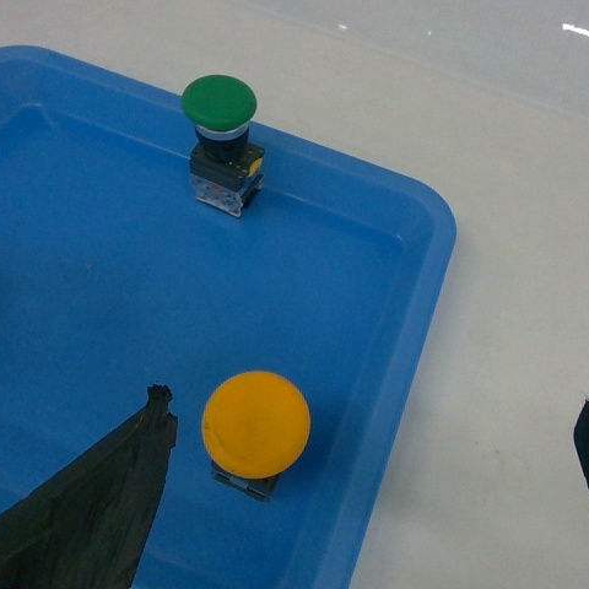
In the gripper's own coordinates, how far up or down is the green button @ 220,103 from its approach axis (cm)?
Go 3.5 centimetres up.
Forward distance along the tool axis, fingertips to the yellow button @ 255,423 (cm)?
Looks like 5.2 centimetres.
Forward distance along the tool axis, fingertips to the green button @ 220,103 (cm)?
Looks like 18.8 centimetres.
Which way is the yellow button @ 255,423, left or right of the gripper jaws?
Left, no doubt.
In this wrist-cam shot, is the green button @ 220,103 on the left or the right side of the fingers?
The answer is left.
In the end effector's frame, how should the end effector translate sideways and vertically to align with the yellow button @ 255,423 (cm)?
Go 3.6 centimetres left and 5.2 centimetres down.
